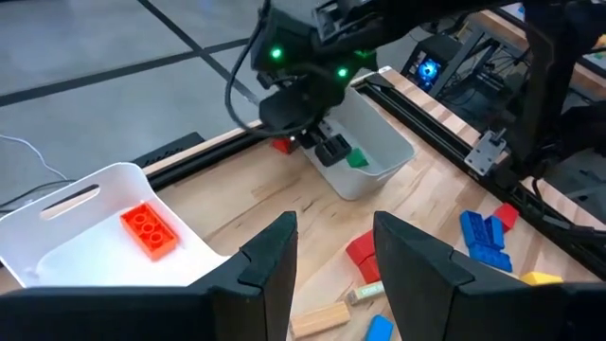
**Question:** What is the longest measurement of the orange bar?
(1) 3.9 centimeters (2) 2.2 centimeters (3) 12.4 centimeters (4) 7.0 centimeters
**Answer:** 4

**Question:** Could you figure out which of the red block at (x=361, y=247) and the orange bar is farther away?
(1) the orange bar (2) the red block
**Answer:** 2

